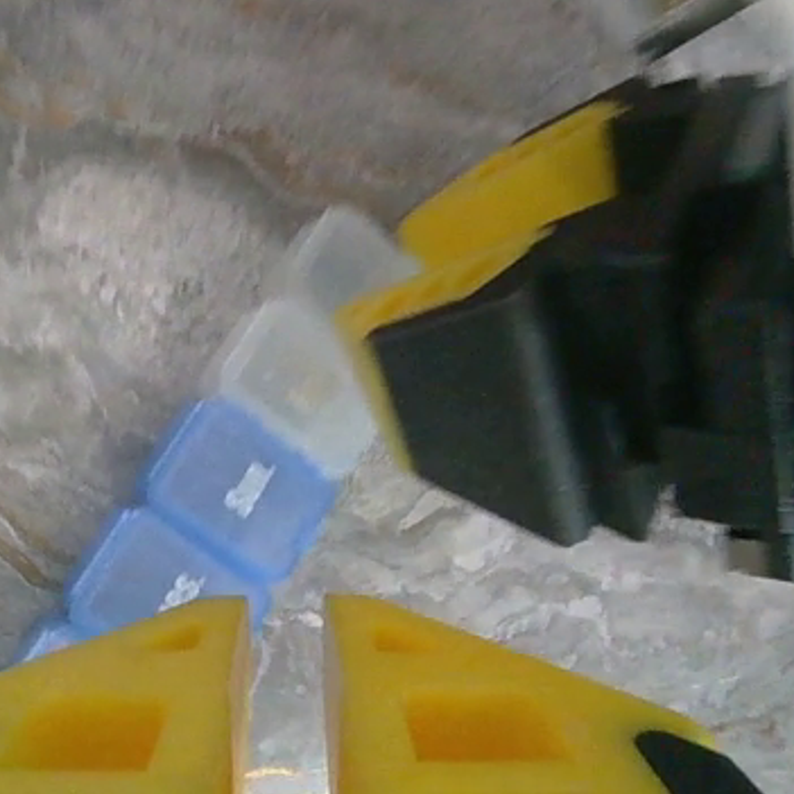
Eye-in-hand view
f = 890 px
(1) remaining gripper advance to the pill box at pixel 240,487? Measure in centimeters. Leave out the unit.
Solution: 9.3
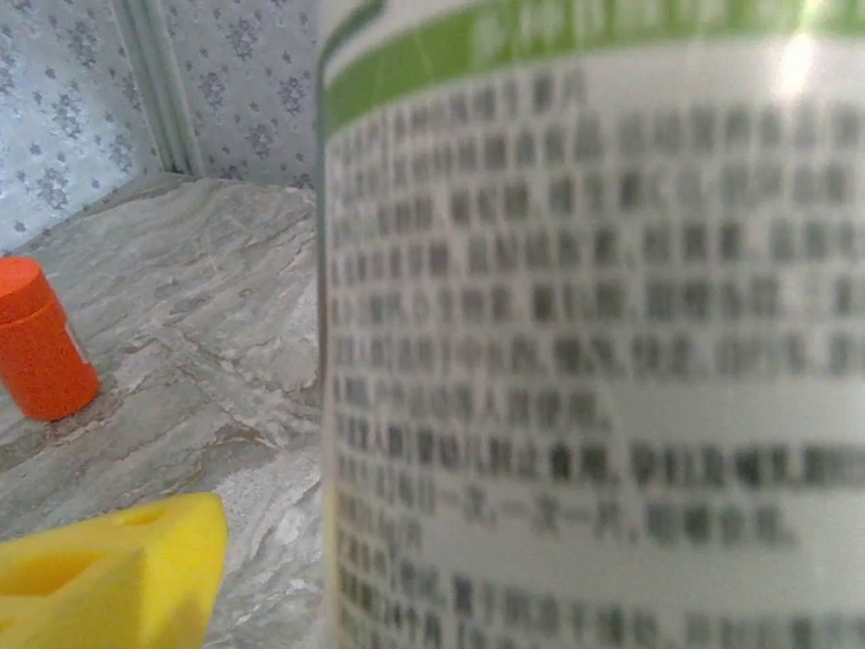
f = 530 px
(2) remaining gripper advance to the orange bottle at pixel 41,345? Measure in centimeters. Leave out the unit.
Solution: 23.7
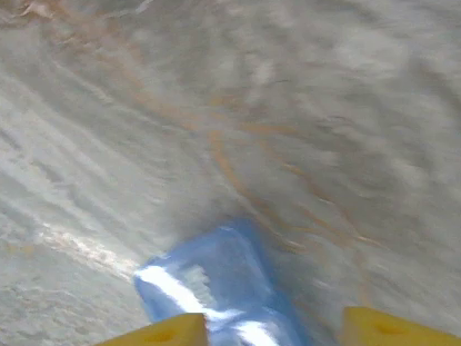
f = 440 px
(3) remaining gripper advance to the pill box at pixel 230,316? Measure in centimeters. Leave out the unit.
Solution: 3.6
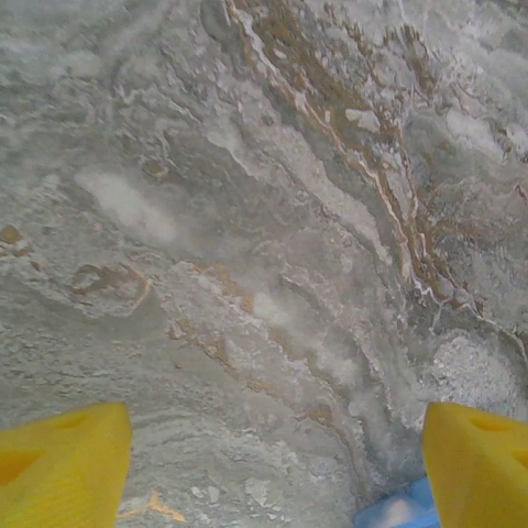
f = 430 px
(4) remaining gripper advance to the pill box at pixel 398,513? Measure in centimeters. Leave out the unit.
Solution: 3.8
